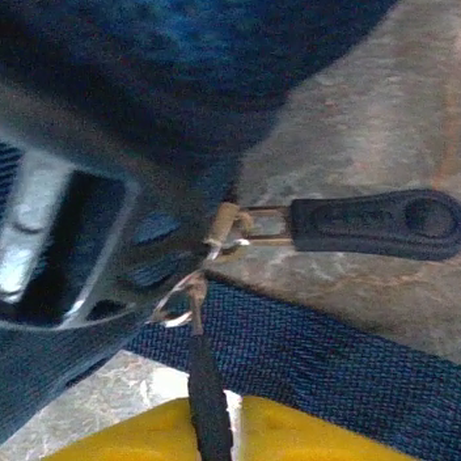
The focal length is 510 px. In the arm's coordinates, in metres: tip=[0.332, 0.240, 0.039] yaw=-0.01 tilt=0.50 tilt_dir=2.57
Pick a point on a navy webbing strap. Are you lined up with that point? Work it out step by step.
Navy webbing strap: at (393, 397)
Going straight down, the gripper lands at: (268, 374)
Gap right in the picture ≈ 0.026 m
Gap up in the picture ≈ 0.000 m
Picture right, in the arm's axes = (cos(yaw), sin(yaw)) = (cos(-0.01), sin(-0.01)) = (1.000, -0.010)
Picture up, in the arm's axes = (-sin(yaw), cos(yaw)) = (0.010, 1.000)
Move = gap right × picture right + gap up × picture up = 0.026 × (1.000, -0.010) + 0.000 × (0.010, 1.000) = (0.026, 0.000) m
New position = tip + move = (0.332, 0.240) + (0.026, 0.000) = (0.358, 0.240) m
Length of the move = √(0.026² + 0.000²) = 0.026 m
Lined up (within 0.02 m)? 0.026 ≥ 0.02, so no
